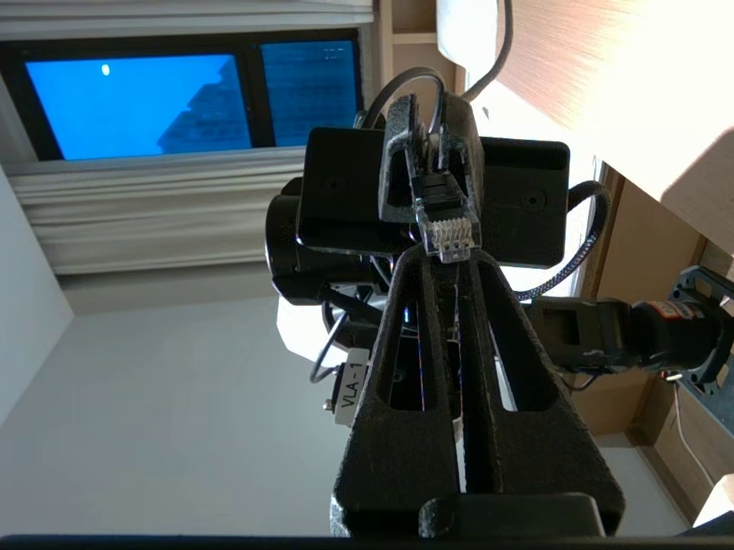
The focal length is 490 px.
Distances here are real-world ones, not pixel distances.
Judging from the image, how far is pixel (56, 495) from pixel (262, 385)? Tell me briefly. About 0.80 meters.
Judging from the image, how far is pixel (398, 37) from pixel (274, 137)? Tell me briefly. About 0.82 meters.
Judging from the image, how far is pixel (228, 169) from pixel (642, 256)? Tell me briefly. About 1.89 meters.
Tell me how far into the scene pixel (274, 137) sits, measured from the camera. Tell me briefly. I'd estimate 2.56 meters.
Camera distance of pixel (398, 37)? Tell me briefly. Somewhere near 2.09 meters.
